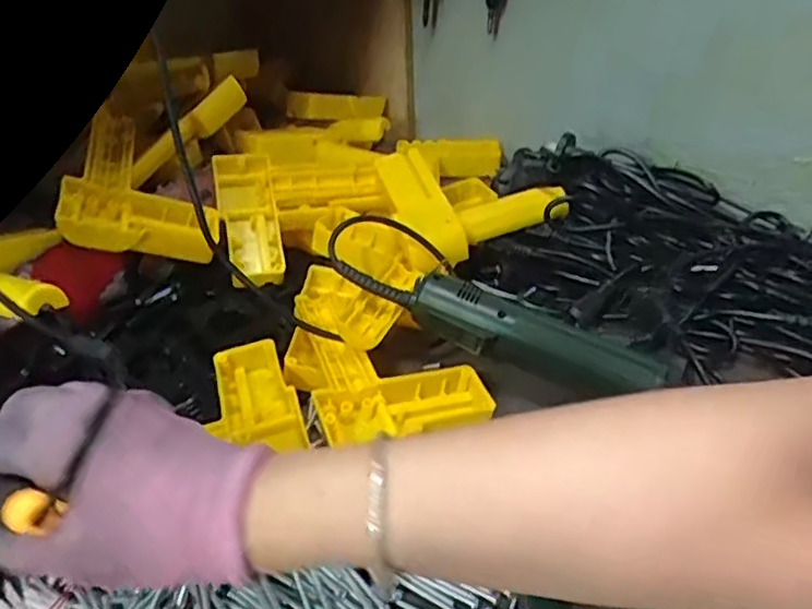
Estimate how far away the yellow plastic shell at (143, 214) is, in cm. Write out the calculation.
Endpoints: (54, 214), (209, 247)
Actual span ≈ 12.3 cm
Span in pixels = √((209 − 54)² + (247 − 214)²) = 158 px
Focal length ≈ 680 px
Depth = focal length × actual span ÷ span in pixels = 680 × 12.3 ÷ 158 = 52.9 cm
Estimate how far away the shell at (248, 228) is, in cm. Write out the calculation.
Endpoints: (238, 154), (260, 286)
Actual span ≈ 11.4 cm
Span in pixels = √((260 − 238)² + (286 − 154)²) = 134 px
Depth = focal length × actual span ÷ span in pixels = 680 × 11.4 ÷ 134 = 57.9 cm
